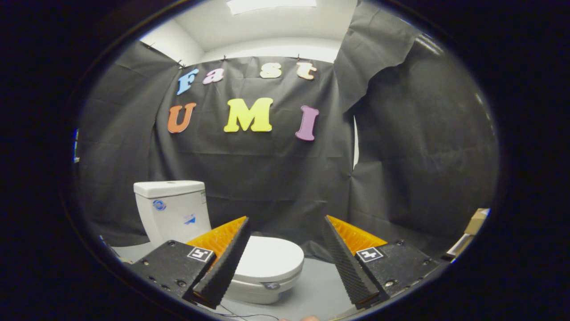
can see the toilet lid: Yes.
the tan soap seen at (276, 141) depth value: No tan soap visible.
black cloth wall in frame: Yes.
